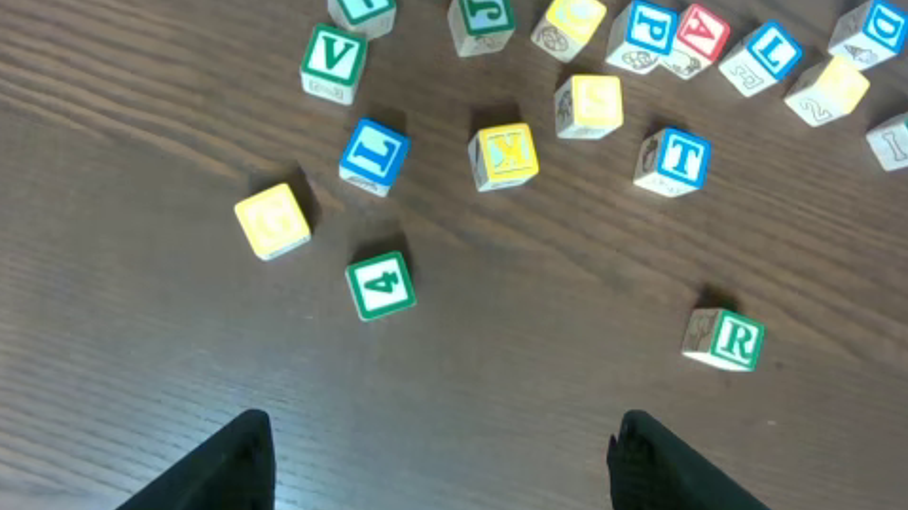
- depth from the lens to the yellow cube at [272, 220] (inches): 12.6
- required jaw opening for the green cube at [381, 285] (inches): 1.2
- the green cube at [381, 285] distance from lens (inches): 12.8
